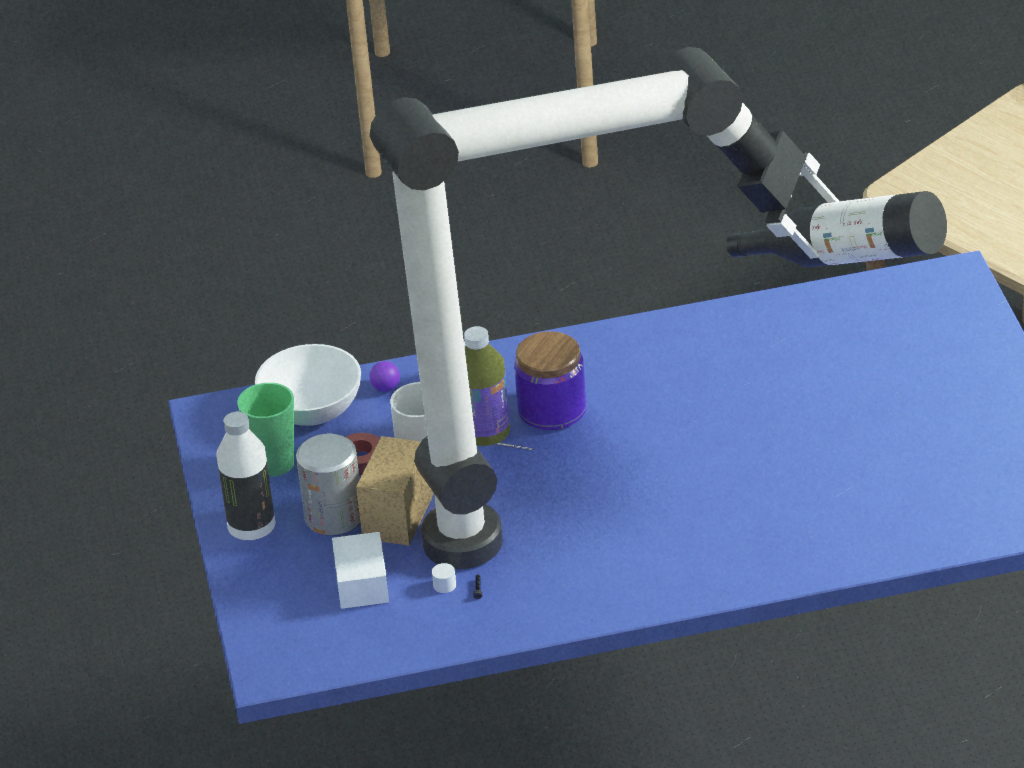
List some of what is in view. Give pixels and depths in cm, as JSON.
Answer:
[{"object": "bottle", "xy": [855, 231], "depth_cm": 433.3}]

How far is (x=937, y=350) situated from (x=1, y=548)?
165.1 cm

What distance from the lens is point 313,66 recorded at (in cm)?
657.7

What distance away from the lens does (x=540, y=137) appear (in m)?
4.112

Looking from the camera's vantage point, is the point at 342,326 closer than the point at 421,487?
No

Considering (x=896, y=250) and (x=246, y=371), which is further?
(x=246, y=371)

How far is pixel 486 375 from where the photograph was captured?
4516 mm

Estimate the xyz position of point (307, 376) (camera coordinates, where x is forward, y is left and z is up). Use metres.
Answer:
(4.693, 0.267, 0.010)

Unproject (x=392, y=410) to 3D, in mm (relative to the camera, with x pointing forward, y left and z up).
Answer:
(4521, 150, -33)

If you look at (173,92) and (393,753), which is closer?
(393,753)

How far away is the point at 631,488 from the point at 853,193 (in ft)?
5.822

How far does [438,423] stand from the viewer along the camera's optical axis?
4.281 m

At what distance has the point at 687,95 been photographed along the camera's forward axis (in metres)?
4.199

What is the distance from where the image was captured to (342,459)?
14.467ft

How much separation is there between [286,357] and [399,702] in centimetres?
77.0

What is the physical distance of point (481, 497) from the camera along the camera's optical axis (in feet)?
14.270

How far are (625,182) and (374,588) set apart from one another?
2007mm

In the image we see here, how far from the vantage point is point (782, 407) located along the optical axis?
4.604 m
